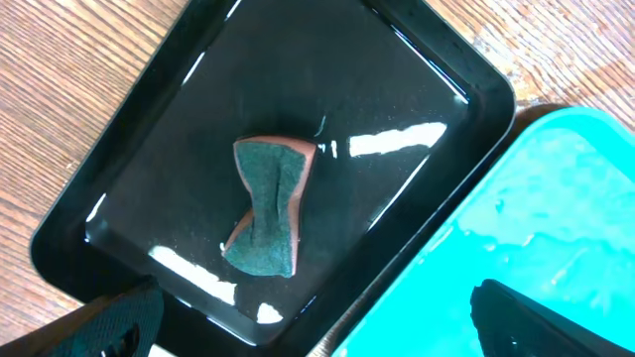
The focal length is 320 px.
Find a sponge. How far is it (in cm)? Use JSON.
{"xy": [274, 158], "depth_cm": 19.7}
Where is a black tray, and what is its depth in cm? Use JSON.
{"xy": [351, 74], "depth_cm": 21.9}
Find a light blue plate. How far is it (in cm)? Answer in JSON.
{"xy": [537, 233], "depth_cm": 25.3}
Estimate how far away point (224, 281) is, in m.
0.248
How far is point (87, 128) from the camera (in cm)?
22.1
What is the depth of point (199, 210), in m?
0.235
